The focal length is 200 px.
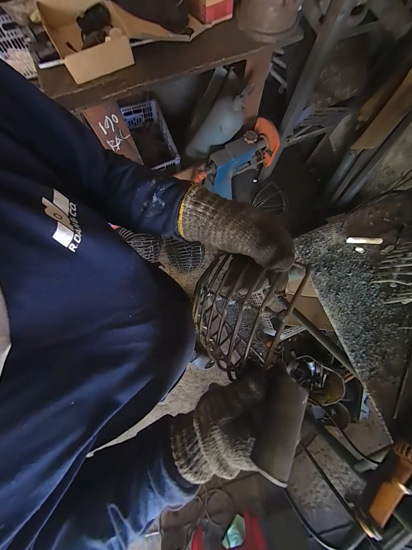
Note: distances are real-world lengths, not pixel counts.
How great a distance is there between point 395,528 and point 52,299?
1.871 meters

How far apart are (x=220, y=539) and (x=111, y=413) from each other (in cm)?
151.9

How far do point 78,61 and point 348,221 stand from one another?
921 mm

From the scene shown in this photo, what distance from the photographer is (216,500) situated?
1.094 metres

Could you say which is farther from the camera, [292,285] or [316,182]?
[316,182]

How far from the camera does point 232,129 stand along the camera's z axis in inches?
37.19

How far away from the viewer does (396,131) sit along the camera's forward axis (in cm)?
83.0

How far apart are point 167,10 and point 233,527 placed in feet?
7.546

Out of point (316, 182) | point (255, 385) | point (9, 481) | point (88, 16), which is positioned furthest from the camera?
point (316, 182)

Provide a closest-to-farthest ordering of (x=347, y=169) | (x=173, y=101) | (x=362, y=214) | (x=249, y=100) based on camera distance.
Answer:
(x=362, y=214) → (x=249, y=100) → (x=347, y=169) → (x=173, y=101)

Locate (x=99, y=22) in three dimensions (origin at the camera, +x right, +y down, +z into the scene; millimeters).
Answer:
(-357, -847, 674)

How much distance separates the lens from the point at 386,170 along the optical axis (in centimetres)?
103.9

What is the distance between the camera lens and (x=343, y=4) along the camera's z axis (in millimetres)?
598

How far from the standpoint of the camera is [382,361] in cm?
40.5

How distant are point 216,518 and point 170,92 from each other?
2.387 metres

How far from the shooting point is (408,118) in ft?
2.540

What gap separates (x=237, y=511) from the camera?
1.073 meters

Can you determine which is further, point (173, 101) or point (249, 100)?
point (173, 101)

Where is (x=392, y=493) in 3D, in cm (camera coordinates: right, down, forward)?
(30.6, 35.7, 32.9)

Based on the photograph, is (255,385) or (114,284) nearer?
(255,385)

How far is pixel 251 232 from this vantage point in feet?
0.722

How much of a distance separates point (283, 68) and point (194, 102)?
50.2 cm

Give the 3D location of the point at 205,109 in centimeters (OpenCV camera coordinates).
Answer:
(-0.3, -94.7, 114.8)
